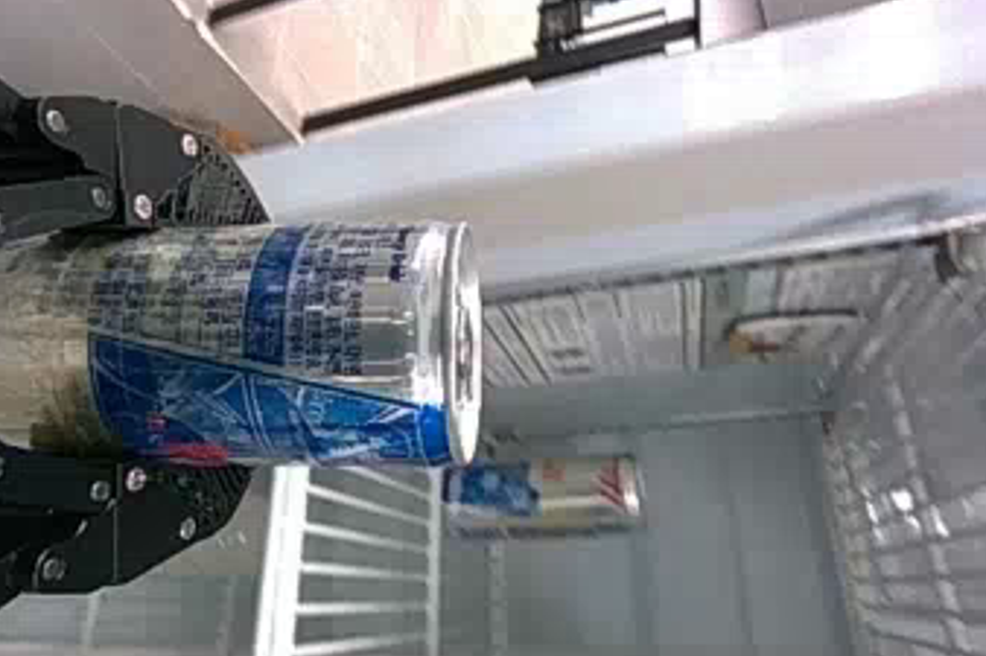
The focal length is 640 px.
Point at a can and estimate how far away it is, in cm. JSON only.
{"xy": [223, 345], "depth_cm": 12.4}
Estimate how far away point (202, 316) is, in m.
0.125
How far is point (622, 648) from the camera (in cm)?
52.1
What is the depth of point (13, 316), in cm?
12.9
